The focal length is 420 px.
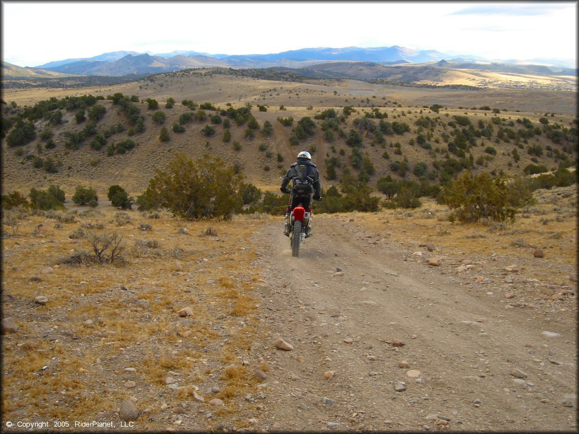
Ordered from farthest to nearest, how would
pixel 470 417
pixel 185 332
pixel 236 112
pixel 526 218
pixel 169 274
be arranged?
pixel 236 112
pixel 526 218
pixel 169 274
pixel 185 332
pixel 470 417

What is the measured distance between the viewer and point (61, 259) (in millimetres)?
7977

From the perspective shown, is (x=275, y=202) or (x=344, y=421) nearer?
(x=344, y=421)

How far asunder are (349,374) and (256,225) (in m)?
10.7

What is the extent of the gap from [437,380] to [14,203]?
69.2ft

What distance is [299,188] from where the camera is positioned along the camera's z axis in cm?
984

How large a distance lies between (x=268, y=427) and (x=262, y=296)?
11.1ft

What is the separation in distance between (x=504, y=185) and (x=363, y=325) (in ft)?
31.9

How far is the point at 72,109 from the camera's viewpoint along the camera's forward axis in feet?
209

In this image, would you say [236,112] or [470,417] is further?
[236,112]

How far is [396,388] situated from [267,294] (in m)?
3.26

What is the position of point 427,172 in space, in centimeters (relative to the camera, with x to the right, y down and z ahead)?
(1766, -574, 5353)

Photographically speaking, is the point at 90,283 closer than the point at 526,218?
Yes

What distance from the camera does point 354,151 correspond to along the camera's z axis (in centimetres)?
5578

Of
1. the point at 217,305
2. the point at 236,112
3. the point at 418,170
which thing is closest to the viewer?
the point at 217,305

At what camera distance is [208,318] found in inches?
229

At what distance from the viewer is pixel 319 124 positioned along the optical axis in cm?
6250

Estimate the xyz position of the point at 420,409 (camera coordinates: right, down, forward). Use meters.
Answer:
(1.18, 1.74, 3.77)

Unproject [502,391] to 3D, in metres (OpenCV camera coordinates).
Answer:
(2.04, 1.67, 4.00)

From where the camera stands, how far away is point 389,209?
898 inches

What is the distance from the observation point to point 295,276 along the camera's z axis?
8164 millimetres

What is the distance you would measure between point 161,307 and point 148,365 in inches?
66.1

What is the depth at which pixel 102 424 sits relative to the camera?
3484mm
